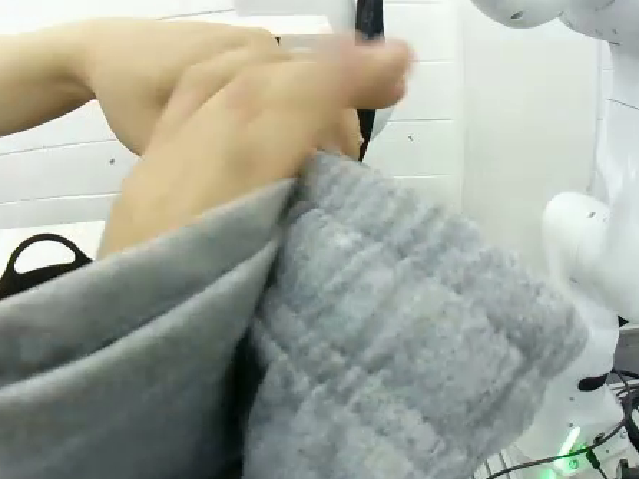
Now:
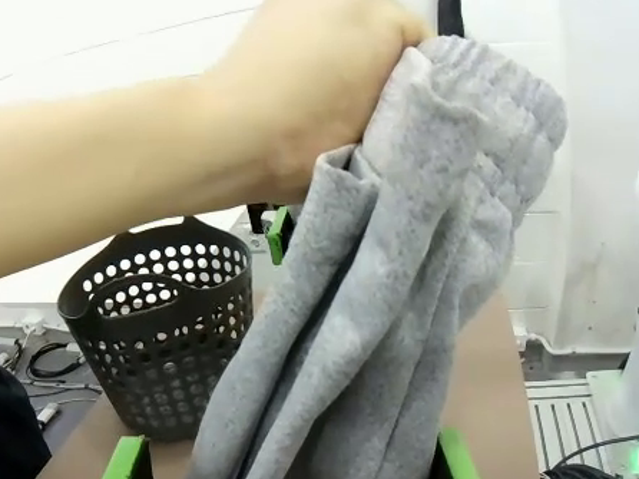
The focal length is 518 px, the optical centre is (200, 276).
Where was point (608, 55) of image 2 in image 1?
[507, 75]
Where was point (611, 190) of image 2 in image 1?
[503, 205]
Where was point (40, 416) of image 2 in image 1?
out of view
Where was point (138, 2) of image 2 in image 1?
[30, 8]
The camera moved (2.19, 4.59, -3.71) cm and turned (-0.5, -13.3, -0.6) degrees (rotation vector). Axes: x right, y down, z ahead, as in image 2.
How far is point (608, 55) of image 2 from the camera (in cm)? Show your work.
Match in image 1: (507, 75)
Lens distortion: too large to triangulate
Estimated depth: about 125.8 cm
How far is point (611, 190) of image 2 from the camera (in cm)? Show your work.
Match in image 1: (503, 205)
Lens distortion: too large to triangulate
Estimated depth: about 146.8 cm
